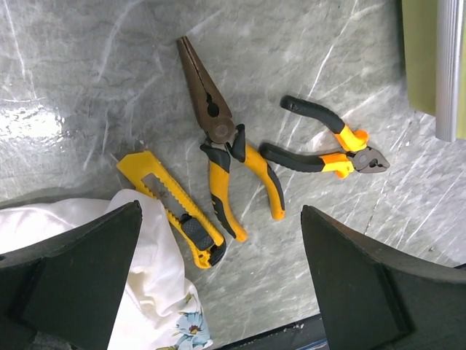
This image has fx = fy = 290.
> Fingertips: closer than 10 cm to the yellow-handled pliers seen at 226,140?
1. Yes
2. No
1. Yes
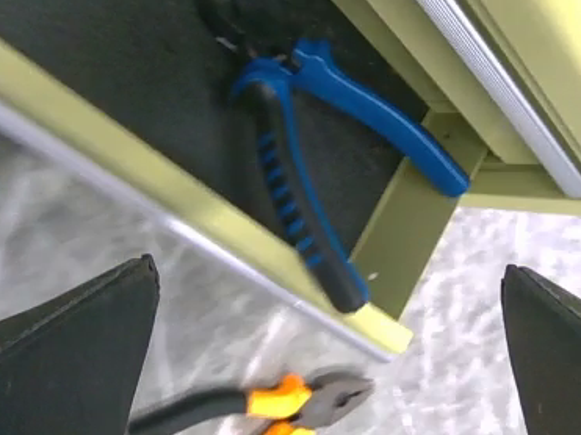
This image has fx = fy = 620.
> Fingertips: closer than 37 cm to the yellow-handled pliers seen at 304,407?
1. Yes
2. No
1. Yes
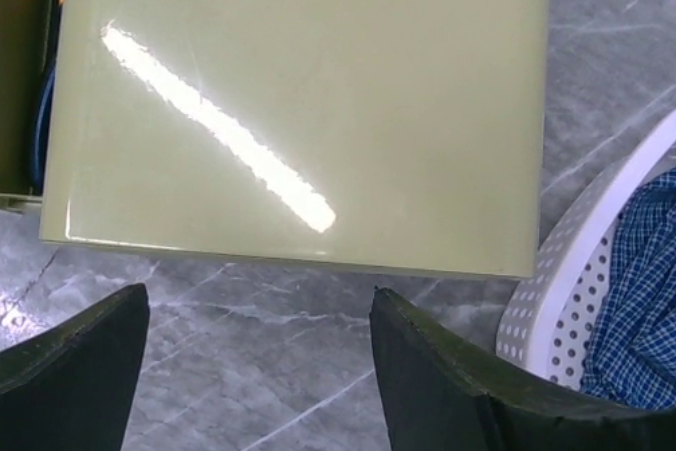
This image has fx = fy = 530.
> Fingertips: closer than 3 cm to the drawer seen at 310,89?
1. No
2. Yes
1. No
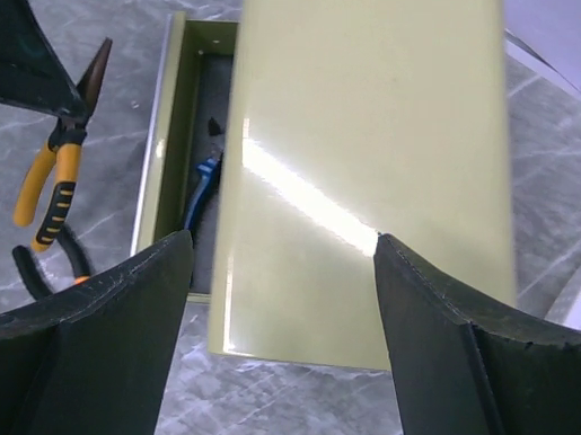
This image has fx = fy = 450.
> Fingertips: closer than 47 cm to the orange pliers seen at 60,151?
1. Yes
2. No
1. Yes
